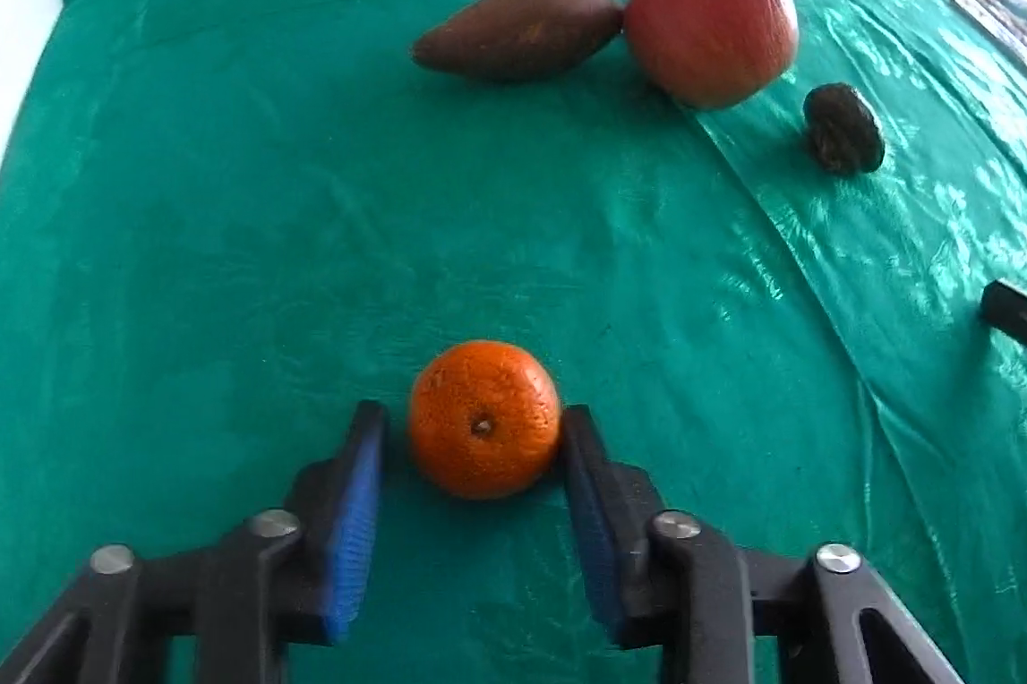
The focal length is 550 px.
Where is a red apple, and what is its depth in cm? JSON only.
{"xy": [712, 29], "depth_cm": 16.2}
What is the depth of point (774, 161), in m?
0.19
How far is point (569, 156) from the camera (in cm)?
18.4
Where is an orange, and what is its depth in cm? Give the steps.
Position in the image: (483, 422)
Edges: (484, 340), (484, 499)
Apparent size = 499 − 340 = 159 px
Actual size ≈ 3.3 cm
Depth = focal length × actual size ÷ apparent size = 550 × 3.3 ÷ 159 = 11.4 cm
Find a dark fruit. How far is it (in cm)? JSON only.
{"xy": [846, 143], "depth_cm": 17.4}
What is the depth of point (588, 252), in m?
0.16
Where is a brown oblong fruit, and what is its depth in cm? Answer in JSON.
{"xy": [533, 29], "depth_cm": 18.6}
